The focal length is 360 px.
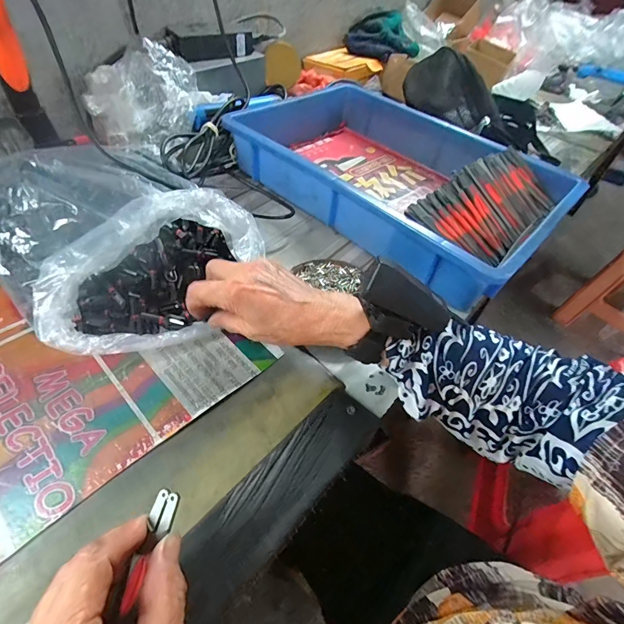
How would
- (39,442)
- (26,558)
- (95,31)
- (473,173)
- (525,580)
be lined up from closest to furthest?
1. (26,558)
2. (39,442)
3. (525,580)
4. (473,173)
5. (95,31)

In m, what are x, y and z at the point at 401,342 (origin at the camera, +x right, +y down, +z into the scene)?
(0.071, 0.024, 0.288)

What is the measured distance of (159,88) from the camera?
1.636ft

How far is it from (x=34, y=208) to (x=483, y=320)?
1327 millimetres

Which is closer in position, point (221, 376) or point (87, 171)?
point (221, 376)

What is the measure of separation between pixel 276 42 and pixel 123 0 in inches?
10.02

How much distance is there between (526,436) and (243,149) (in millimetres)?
482

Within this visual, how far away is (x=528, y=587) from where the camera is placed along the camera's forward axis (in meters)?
0.345

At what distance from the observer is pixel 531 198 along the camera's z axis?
494 mm

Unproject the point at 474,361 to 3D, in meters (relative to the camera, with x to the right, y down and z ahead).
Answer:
(0.129, 0.039, 0.289)

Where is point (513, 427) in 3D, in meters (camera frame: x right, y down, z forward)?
(0.163, 0.094, 0.296)

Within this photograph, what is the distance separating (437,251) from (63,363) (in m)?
0.370

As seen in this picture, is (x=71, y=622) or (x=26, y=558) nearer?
(x=71, y=622)

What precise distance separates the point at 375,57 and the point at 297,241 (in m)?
0.643

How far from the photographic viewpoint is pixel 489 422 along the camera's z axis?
30.1 cm

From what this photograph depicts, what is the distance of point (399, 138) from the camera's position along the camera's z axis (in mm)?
650

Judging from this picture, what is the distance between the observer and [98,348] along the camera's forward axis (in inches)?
11.92

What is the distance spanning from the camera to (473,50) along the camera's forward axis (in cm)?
93.6

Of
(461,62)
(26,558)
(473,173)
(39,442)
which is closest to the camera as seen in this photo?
(26,558)

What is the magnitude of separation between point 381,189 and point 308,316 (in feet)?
1.165

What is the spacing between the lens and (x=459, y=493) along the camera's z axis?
3.007 feet

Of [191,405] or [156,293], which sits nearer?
[191,405]

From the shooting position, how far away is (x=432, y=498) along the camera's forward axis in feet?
3.036
